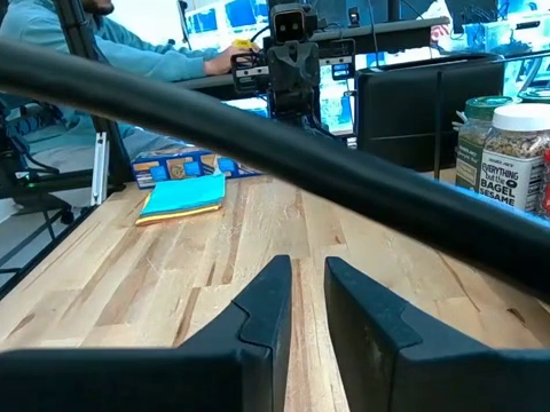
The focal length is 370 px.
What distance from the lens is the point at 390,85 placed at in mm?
571

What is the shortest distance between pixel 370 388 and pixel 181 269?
39.1 centimetres

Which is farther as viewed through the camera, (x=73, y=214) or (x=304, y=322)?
(x=73, y=214)

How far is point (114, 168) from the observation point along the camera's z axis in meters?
0.75

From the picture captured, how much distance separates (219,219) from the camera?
543mm

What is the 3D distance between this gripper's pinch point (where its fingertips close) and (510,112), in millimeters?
285

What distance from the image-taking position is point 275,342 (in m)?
0.06

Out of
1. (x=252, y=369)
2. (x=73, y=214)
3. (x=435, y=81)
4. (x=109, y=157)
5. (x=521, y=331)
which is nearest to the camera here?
(x=252, y=369)

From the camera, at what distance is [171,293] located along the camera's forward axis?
39.6cm

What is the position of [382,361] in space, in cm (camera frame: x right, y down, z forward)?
(1.8, 2.6, 6.2)

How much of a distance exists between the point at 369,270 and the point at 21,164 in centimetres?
78.1

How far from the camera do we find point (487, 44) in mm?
2230

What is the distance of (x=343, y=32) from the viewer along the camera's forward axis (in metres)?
1.03

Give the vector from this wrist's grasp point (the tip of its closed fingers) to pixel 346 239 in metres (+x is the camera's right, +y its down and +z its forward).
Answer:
(0.075, 0.022, 0.335)

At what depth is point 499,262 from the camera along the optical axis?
4.2 cm

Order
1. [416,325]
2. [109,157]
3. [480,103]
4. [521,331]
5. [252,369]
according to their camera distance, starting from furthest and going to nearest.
[109,157]
[480,103]
[521,331]
[416,325]
[252,369]

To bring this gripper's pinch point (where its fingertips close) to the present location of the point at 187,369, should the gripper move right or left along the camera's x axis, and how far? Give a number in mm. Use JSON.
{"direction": "left", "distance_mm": 18}

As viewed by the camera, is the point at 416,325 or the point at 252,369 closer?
the point at 252,369

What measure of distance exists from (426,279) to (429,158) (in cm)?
30.3

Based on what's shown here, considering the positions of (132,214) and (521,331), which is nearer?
(521,331)

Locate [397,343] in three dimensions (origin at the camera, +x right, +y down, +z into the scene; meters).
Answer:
(0.019, 0.022, 0.059)

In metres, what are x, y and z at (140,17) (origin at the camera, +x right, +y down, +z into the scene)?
(-1.032, -1.442, 2.813)

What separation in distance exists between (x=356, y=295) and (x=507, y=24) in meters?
2.57

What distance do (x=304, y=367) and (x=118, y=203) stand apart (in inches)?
19.72

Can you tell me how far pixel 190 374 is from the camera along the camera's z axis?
0.113ft

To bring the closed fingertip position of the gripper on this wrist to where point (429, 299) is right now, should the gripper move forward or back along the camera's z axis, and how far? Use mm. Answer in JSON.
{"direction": "forward", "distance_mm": 223}

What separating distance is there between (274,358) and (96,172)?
0.74m
